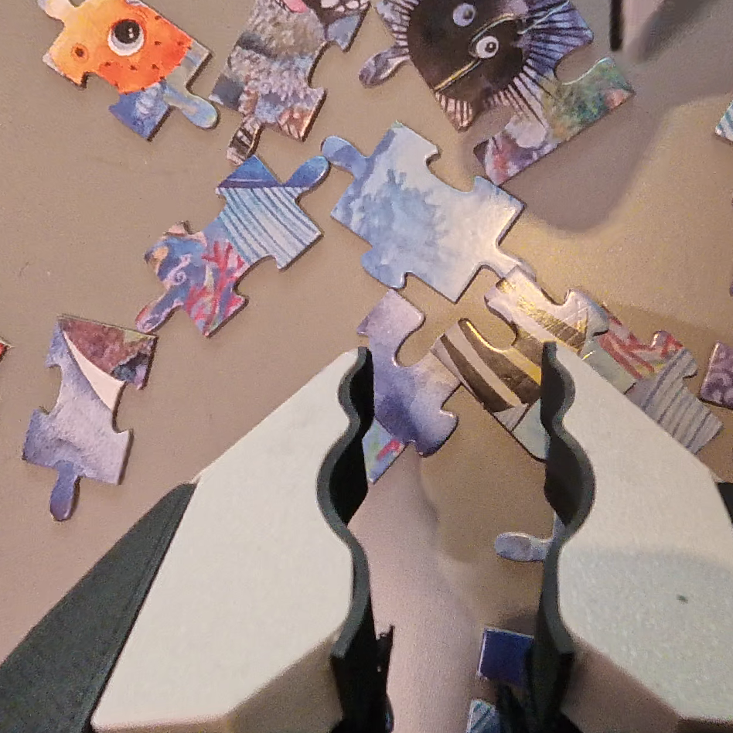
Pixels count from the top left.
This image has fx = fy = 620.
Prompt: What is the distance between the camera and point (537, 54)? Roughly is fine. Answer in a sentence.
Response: Point (537, 54) is at a depth of 18 centimeters.

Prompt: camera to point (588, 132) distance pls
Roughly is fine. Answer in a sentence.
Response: Along the camera's viewing axis, point (588, 132) is 18 centimeters out.

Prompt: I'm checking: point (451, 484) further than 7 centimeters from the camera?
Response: yep

